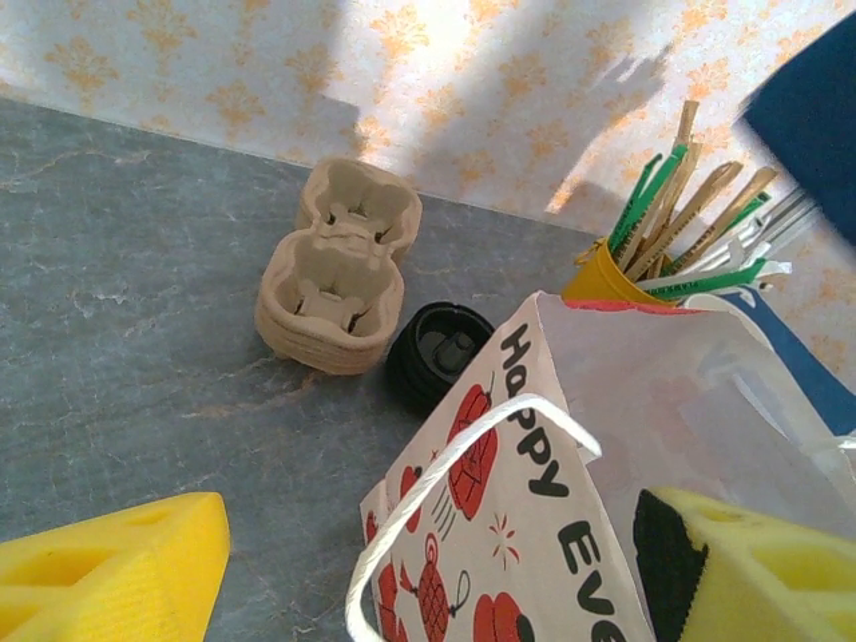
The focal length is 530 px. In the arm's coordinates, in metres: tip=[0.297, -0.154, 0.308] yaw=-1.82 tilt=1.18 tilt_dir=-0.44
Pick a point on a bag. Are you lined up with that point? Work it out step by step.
Bag: at (535, 508)
Spot straight below the gripper: below the image
Error right in the image ≈ 0.066 m
Error up in the image ≈ 0.032 m
Image right, in the arm's axes = (cos(yaw), sin(yaw)) = (cos(-1.82), sin(-1.82)) = (-0.247, -0.969)
Image up, in the arm's axes = (-sin(yaw), cos(yaw)) = (0.969, -0.247)
Move = error right × image right + error up × image up = 0.066 × (-0.247, -0.969) + 0.032 × (0.969, -0.247) = (0.015, -0.072) m
Goal = tip + move = (0.297, -0.154) + (0.015, -0.072) = (0.312, -0.226) m
Length of the move = √(0.015² + (-0.072)²) = 0.074 m
Lined up (within 0.02 m)? 0.074 ≥ 0.02, so no
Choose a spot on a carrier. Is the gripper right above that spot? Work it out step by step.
Carrier: at (335, 274)
Spot straight below the gripper: below the image
Error right in the image ≈ 0.017 m
Error up in the image ≈ 0.280 m
Image right, in the arm's axes = (cos(yaw), sin(yaw)) = (cos(-1.82), sin(-1.82)) = (-0.247, -0.969)
Image up, in the arm's axes = (-sin(yaw), cos(yaw)) = (0.969, -0.247)
Move = error right × image right + error up × image up = 0.017 × (-0.247, -0.969) + 0.280 × (0.969, -0.247) = (0.267, -0.086) m
Goal = tip + move = (0.297, -0.154) + (0.267, -0.086) = (0.564, -0.240) m
Length of the move = √(0.267² + (-0.086)²) = 0.281 m
Lined up (within 0.02 m)? 0.281 ≥ 0.02, so no
